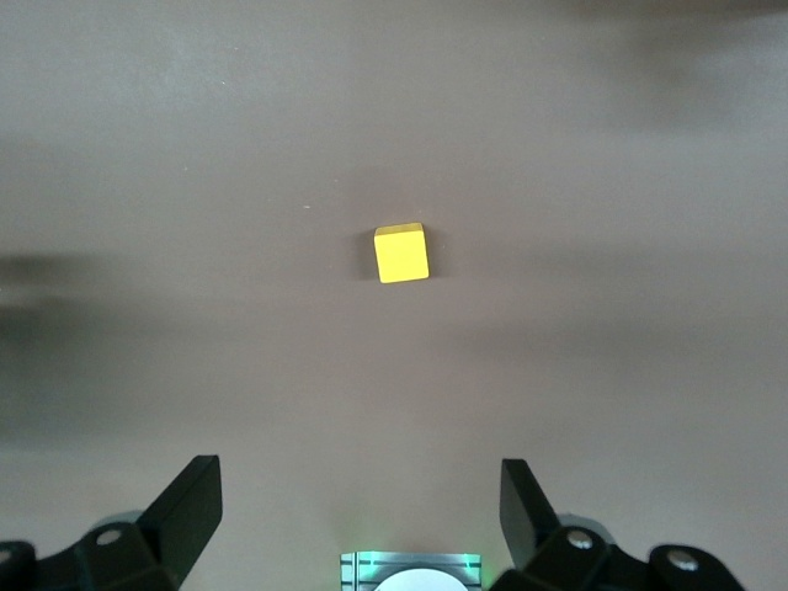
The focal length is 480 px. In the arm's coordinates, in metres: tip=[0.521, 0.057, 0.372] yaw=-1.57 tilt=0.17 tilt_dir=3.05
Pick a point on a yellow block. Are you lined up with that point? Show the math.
Yellow block: pixel (400, 246)
Going straight down, the gripper lands at: (387, 264)
Offset right in the picture ≈ 0.013 m
Offset up in the picture ≈ 0.017 m
Picture right, in the arm's axes = (cos(yaw), sin(yaw)) = (cos(-1.57), sin(-1.57)) = (0.001, -1.000)
Picture up, in the arm's axes = (-sin(yaw), cos(yaw)) = (1.000, 0.001)
Move = offset right × picture right + offset up × picture up = 0.013 × (0.001, -1.000) + 0.017 × (1.000, 0.001) = (0.017, -0.013) m
New position = tip + move = (0.521, 0.057) + (0.017, -0.013) = (0.538, 0.044) m
Length of the move = √(0.017² + (-0.013)²) = 0.021 m
Lined up (within 0.02 m)? 0.021 ≥ 0.02, so no
